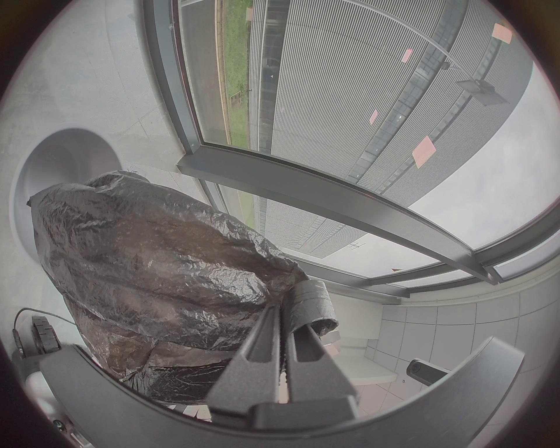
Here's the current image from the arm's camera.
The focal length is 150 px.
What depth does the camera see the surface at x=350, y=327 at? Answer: Roughly 222.9 cm.
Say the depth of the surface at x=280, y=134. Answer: Approximately 51.5 cm.
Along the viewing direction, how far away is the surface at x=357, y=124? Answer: It's 39.4 cm away.
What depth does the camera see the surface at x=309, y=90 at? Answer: It's roughly 34.6 cm from the lens.
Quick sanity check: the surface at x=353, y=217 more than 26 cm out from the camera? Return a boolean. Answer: true
